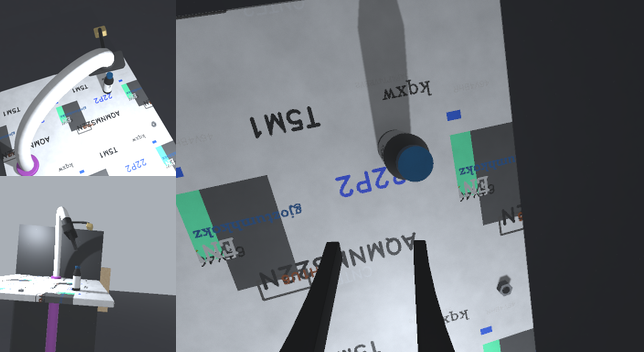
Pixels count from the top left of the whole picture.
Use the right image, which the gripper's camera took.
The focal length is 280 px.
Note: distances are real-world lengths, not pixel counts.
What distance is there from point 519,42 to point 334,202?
3.828 ft

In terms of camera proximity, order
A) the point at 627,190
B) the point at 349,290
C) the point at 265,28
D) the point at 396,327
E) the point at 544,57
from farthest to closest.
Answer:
the point at 627,190
the point at 544,57
the point at 396,327
the point at 349,290
the point at 265,28

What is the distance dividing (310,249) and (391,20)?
0.998 feet

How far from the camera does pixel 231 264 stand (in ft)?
1.16

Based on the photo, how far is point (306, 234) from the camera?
36.4 centimetres

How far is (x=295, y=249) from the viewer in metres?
0.36

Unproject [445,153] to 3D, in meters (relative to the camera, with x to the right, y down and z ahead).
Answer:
(0.047, -0.030, 0.376)

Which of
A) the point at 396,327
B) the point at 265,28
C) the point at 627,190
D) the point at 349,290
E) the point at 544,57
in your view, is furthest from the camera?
the point at 627,190

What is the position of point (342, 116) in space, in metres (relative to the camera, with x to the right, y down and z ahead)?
(-0.084, -0.073, 0.342)

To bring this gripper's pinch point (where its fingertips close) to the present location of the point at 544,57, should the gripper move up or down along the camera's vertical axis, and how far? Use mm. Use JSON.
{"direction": "up", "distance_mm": 555}

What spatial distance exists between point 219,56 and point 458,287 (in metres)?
0.43

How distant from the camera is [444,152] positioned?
1.231 ft

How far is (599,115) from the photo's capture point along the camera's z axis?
1329 millimetres

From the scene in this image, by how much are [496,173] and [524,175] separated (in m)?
1.01

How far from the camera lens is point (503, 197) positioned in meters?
0.41

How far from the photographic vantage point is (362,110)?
34.5 cm

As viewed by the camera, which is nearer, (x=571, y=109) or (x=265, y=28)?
(x=265, y=28)

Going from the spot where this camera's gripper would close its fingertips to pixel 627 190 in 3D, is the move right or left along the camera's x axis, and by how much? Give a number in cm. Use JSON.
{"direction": "right", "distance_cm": 114.2}

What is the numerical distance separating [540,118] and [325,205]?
119.5 cm

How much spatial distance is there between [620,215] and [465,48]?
1.57 m

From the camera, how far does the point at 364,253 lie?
0.38 meters

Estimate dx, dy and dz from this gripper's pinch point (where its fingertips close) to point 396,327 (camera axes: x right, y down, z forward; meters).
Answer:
(-0.003, 0.189, 0.275)

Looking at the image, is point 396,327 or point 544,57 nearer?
point 396,327

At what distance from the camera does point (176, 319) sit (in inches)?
13.99

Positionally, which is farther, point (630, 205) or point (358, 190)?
point (630, 205)

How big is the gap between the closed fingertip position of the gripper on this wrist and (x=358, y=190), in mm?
230

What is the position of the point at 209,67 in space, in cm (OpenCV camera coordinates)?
(-22.1, -11.9, 30.7)
